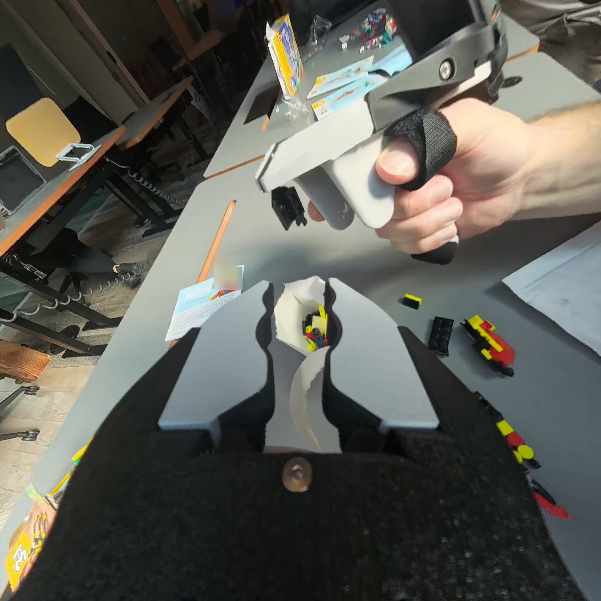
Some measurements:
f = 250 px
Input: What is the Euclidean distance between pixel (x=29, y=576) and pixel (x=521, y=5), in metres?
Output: 1.148 m
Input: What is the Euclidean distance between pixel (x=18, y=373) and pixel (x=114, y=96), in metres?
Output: 4.696 m
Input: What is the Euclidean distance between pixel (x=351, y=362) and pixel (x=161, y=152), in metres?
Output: 4.903 m
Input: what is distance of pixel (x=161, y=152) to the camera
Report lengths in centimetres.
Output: 386.2 cm
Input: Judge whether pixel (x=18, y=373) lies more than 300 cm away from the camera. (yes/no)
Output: No
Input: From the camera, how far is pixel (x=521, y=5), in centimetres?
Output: 63.3 cm
